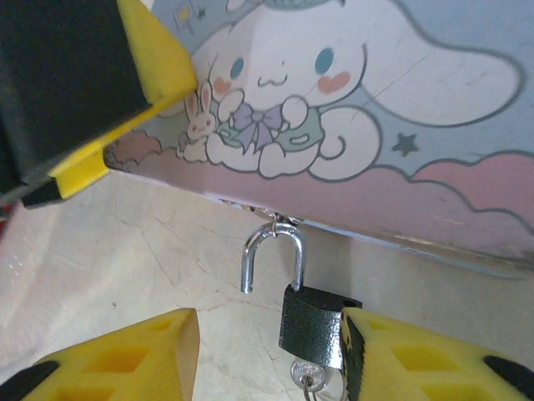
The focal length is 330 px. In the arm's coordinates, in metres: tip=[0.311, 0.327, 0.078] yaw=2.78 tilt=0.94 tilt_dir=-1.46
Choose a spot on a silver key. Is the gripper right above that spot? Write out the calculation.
Silver key: at (309, 382)
Going straight down, the gripper lands at: (326, 323)
Error right in the image: about -0.020 m
Error up in the image: about -0.025 m
Image right, in the arm's axes = (cos(yaw), sin(yaw)) = (cos(2.78), sin(2.78)) = (-0.935, 0.354)
Image up, in the arm's axes = (-sin(yaw), cos(yaw)) = (-0.354, -0.935)
Move = error right * image right + error up * image up = -0.020 * (-0.935, 0.354) + (-0.025) * (-0.354, -0.935) = (0.028, 0.016) m
Target = tip + move = (0.311, 0.327) + (0.028, 0.016) = (0.339, 0.343) m
Distance to move = sqrt(0.028^2 + 0.016^2) = 0.032 m
Lined up (within 0.02 m)? 0.032 >= 0.02, so no
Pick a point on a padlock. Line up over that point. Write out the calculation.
Padlock: at (313, 321)
Going straight down, the gripper lands at: (326, 323)
Error right in the image: about -0.006 m
Error up in the image: about 0.001 m
Image right, in the arm's axes = (cos(yaw), sin(yaw)) = (cos(2.78), sin(2.78)) = (-0.935, 0.354)
Image up, in the arm's axes = (-sin(yaw), cos(yaw)) = (-0.354, -0.935)
Move = error right * image right + error up * image up = -0.006 * (-0.935, 0.354) + 0.001 * (-0.354, -0.935) = (0.005, -0.003) m
Target = tip + move = (0.311, 0.327) + (0.005, -0.003) = (0.316, 0.324) m
Distance to move = sqrt(0.005^2 + (-0.003)^2) = 0.006 m
Already lined up (within 0.02 m)? 0.006 < 0.02, so yes
